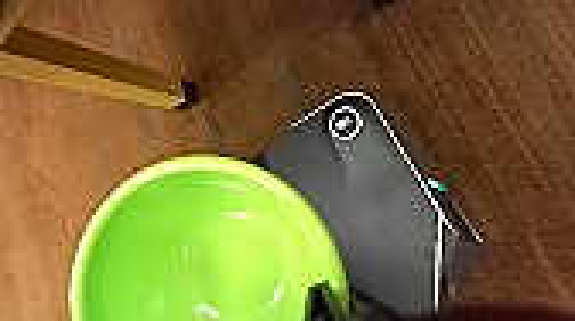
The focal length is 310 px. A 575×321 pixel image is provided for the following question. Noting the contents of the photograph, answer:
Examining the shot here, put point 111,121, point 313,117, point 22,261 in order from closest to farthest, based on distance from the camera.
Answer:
point 313,117 < point 111,121 < point 22,261

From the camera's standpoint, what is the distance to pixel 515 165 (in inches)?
25.18

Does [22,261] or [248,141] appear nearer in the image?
[248,141]

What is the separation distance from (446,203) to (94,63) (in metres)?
0.82

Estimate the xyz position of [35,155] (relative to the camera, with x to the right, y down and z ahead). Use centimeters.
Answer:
(-132.2, -2.6, 162.4)

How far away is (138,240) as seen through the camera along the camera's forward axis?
157 mm

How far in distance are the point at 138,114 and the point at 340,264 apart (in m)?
1.25

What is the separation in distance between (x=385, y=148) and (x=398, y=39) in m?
0.40

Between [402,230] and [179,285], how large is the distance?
36.3 cm

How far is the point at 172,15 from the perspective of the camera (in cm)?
111.7

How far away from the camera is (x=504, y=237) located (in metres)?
0.65

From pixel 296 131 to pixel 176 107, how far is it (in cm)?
69.6

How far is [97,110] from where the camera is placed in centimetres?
135.3

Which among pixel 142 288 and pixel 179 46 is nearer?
pixel 142 288

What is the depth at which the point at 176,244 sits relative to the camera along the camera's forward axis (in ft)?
0.54

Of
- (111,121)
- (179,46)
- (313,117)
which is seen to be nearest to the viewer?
(313,117)

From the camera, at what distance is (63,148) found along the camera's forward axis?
4.912ft

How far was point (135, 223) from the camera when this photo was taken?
15.6cm

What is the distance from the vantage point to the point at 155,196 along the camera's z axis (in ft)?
0.51

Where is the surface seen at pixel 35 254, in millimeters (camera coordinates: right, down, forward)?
(-1322, 498, 1624)

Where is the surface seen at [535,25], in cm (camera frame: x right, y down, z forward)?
(50.1, -27.3, 62.1)

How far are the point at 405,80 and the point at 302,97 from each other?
0.885 ft

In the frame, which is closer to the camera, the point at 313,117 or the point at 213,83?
the point at 313,117
